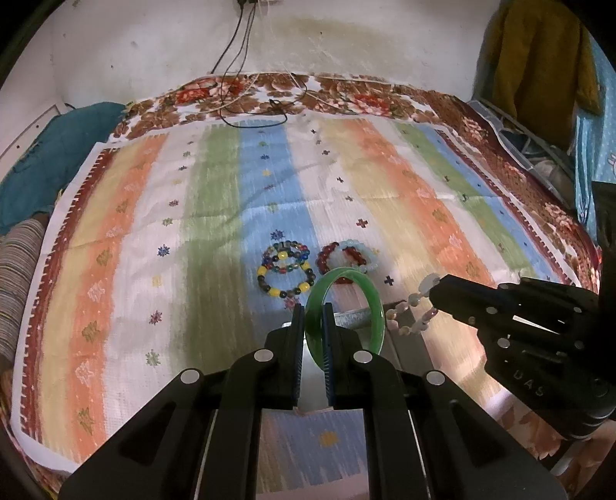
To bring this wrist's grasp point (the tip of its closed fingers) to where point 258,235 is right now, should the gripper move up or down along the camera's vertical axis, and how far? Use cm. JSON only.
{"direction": "up", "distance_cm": 6.3}

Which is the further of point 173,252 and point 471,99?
point 471,99

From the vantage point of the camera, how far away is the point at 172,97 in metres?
0.64

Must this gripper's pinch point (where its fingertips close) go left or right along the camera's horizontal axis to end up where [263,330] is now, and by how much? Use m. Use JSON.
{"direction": "left", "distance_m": 0.059}

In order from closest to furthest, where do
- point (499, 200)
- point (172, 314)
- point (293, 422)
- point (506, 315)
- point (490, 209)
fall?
point (506, 315)
point (293, 422)
point (172, 314)
point (490, 209)
point (499, 200)

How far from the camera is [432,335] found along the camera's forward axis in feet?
0.92

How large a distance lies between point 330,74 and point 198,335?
1.02 m

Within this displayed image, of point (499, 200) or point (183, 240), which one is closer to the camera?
point (183, 240)

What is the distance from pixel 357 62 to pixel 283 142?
639mm

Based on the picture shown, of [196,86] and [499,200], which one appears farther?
[196,86]

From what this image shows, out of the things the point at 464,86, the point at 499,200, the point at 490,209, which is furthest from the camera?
the point at 464,86

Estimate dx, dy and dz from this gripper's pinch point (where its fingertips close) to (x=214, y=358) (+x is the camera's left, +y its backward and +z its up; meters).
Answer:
(0.113, -0.107, -0.086)

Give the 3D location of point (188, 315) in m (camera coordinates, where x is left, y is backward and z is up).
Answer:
(0.157, -0.266, -0.078)

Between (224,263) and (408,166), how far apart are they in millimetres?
492

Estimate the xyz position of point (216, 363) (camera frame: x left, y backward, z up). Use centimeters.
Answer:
(10.9, -23.4, -12.5)

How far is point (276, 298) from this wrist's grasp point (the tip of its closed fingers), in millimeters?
178

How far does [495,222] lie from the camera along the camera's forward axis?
463 millimetres

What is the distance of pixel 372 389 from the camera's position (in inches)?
2.43

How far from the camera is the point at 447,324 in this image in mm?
293

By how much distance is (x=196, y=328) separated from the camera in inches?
10.13

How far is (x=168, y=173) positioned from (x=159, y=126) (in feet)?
1.03

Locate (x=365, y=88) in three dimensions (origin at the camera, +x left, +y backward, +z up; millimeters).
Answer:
(-216, -778, 675)

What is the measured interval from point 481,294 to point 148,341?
344mm

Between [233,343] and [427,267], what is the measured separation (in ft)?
1.02

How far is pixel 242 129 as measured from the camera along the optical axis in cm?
56.7

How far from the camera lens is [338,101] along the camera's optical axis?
2.377ft

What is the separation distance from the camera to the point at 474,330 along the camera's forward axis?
0.29 m
